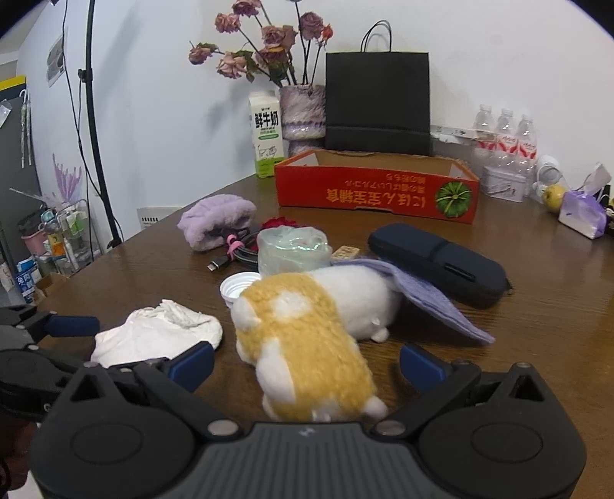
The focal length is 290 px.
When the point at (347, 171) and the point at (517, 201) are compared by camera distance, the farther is the point at (517, 201).
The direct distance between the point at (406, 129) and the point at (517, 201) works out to 13 inches.
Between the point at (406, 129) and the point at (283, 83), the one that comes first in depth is the point at (406, 129).
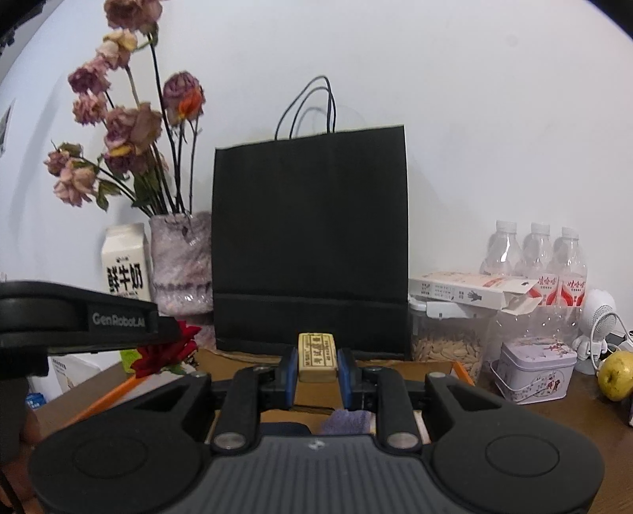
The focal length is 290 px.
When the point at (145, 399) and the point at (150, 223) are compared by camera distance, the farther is the point at (150, 223).
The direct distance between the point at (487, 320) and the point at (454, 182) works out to 8 inches.
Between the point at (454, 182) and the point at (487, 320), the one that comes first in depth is the point at (487, 320).
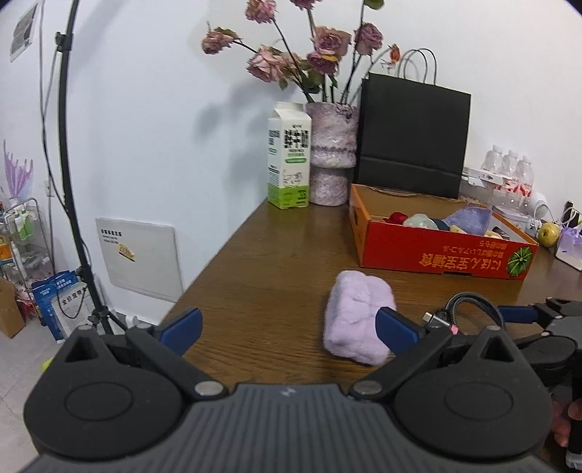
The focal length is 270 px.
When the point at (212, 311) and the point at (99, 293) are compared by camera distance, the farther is the point at (99, 293).
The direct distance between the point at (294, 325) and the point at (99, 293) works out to 51 inches.
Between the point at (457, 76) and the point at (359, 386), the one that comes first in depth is the point at (359, 386).
